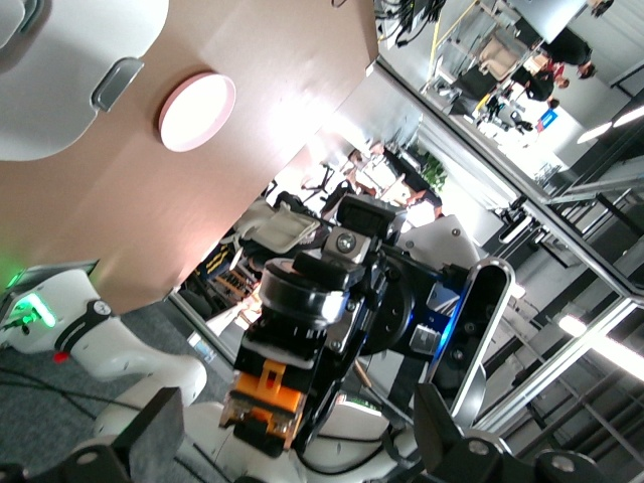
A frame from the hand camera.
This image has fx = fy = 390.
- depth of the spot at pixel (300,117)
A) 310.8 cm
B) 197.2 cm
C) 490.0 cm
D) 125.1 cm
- D
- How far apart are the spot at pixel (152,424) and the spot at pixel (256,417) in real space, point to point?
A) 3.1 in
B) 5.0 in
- B
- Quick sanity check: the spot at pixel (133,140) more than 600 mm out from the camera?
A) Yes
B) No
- A
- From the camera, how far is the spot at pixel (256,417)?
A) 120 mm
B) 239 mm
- B
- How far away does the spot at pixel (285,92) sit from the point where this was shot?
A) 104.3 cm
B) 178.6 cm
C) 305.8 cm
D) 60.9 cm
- A
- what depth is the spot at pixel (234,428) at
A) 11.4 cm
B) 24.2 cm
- B
